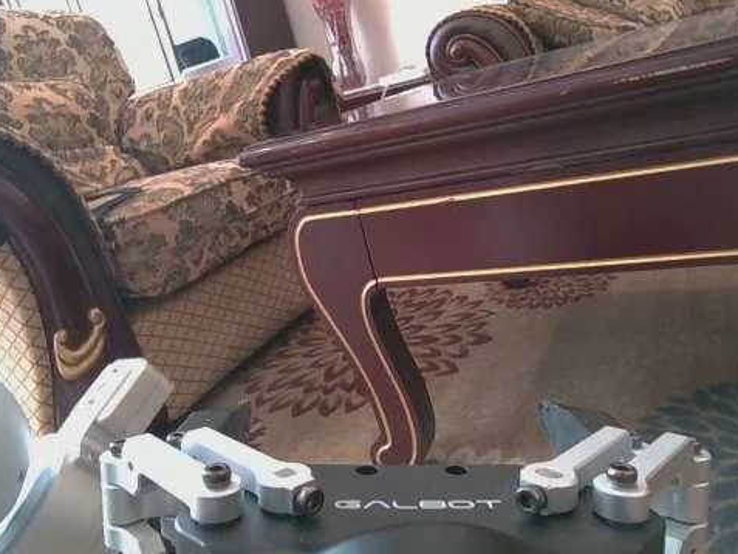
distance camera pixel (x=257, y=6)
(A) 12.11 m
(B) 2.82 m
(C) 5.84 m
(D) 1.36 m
B
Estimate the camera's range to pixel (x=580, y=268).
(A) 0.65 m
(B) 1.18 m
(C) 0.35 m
A
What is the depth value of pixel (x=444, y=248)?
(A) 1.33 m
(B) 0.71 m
B
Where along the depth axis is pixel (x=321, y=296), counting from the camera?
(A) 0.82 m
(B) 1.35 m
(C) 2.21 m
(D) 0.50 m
A
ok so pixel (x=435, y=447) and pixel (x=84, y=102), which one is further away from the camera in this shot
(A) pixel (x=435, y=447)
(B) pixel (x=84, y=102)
B
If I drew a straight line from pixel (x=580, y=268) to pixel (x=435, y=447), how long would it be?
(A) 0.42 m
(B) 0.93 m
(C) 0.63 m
A
